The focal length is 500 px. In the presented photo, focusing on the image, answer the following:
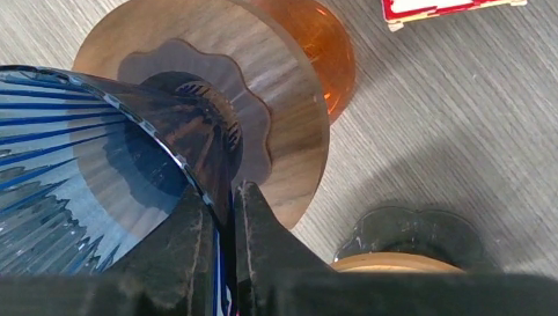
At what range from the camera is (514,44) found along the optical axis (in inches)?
10.39

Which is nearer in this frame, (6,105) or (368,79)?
(6,105)

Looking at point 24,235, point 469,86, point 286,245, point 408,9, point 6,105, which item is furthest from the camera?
point 469,86

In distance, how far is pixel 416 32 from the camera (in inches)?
10.82

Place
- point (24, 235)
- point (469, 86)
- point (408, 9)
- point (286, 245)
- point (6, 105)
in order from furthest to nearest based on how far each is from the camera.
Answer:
point (469, 86), point (408, 9), point (24, 235), point (6, 105), point (286, 245)

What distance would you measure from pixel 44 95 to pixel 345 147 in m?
0.20

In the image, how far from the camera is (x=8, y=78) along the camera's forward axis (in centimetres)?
11.8

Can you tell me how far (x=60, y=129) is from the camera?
0.15 meters

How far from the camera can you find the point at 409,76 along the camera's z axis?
284 millimetres

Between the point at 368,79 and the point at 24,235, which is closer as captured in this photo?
the point at 24,235

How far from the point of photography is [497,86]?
273 millimetres

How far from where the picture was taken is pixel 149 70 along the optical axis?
16.6 cm

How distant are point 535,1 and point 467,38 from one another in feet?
0.12

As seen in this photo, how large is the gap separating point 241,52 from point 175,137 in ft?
0.17

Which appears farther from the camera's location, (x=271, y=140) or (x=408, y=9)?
(x=408, y=9)

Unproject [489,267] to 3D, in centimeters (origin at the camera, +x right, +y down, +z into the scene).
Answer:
(12.2, 6.4, 30.8)

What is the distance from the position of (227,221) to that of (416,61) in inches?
7.87

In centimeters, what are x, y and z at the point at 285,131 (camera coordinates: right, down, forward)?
(0.2, -0.9, 16.1)

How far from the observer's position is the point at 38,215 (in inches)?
6.12

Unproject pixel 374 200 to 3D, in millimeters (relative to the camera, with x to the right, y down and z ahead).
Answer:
(58, 26, 315)

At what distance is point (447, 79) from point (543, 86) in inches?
1.83

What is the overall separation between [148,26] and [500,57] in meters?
0.19

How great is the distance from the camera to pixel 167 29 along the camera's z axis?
16.1 centimetres
